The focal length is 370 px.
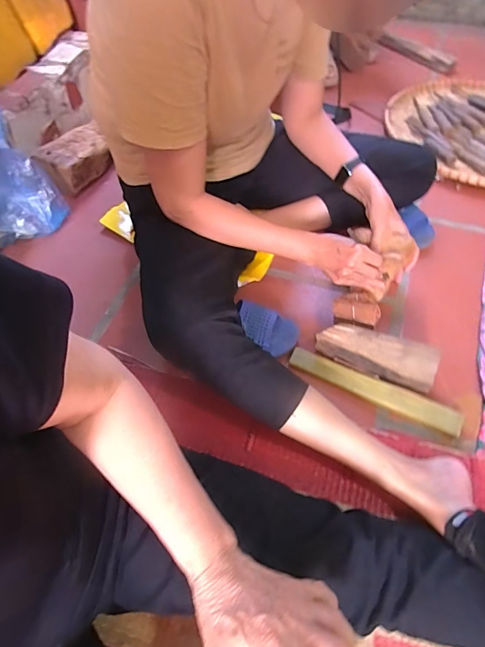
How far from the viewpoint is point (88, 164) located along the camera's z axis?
87.6 cm

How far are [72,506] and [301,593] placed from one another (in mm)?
219

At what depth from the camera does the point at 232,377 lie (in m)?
0.464

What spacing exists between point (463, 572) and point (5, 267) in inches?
20.04

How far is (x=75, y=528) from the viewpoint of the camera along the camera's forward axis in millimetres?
333

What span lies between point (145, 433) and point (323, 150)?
0.661 m

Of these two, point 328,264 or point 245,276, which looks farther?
point 245,276

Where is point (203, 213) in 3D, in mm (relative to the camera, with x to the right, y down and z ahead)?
(-58, -168, 599)

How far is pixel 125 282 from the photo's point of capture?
29.84 inches

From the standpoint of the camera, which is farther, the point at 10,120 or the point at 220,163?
the point at 10,120

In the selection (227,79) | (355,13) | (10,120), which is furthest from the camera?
(355,13)

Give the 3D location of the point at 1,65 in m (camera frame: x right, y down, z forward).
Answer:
(-0.527, -0.564, 0.917)

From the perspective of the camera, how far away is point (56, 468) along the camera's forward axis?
11.21 inches

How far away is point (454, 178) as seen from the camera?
855 mm

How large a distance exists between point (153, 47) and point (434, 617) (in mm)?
710

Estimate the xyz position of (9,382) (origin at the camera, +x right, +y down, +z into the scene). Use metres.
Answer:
(-0.120, 0.032, 0.199)

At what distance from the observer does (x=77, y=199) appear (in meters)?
0.899

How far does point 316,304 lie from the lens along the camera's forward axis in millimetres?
719

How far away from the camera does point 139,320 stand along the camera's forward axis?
700mm

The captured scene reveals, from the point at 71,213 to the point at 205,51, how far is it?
1.703 feet

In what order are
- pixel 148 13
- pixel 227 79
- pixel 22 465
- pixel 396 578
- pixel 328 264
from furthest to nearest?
pixel 328 264 > pixel 227 79 > pixel 148 13 > pixel 396 578 > pixel 22 465

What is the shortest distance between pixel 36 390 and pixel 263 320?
0.446 metres

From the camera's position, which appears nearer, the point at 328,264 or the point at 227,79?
the point at 227,79
